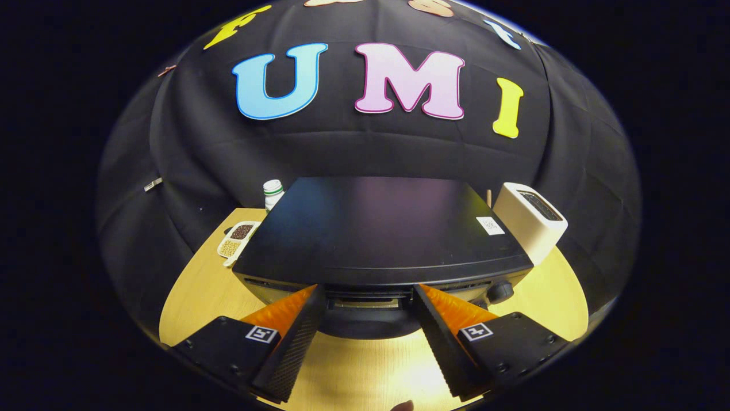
Taking the control knob at pixel (500,291) as the reference, the spot at (434,103) is farther away by 331 mm.
Between the white pop-up toaster at pixel (530,219) and the control knob at pixel (500,291), the distance is 263 mm.
Of the two, the white pop-up toaster at pixel (530,219) and the black toaster oven at pixel (377,227), the farther is the white pop-up toaster.
